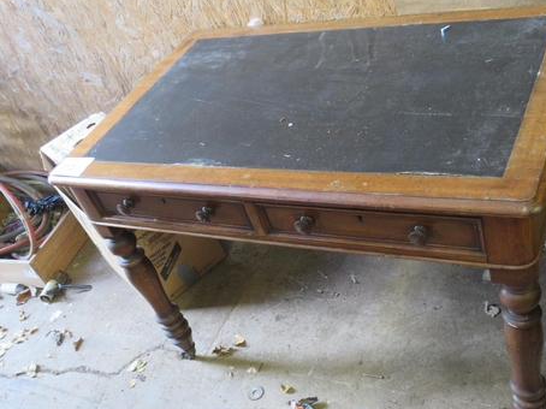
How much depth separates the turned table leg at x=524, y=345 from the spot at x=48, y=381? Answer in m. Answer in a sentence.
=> The spot at x=48, y=381 is farther by 0.84 meters.
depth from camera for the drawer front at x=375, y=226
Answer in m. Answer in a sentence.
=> The camera is 1.99 meters from the drawer front at x=375, y=226.
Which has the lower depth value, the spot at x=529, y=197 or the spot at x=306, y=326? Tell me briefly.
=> The spot at x=529, y=197.
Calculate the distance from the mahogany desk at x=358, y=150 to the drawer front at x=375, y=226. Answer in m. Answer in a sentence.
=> The distance is about 0.17 meters.
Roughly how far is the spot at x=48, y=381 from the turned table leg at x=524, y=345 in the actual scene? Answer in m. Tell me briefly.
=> approx 1.55 meters
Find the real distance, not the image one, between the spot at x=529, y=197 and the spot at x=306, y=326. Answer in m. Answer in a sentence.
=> It comes to 1.15 meters.
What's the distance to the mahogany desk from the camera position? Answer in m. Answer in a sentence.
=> I'd estimate 2.01 meters.
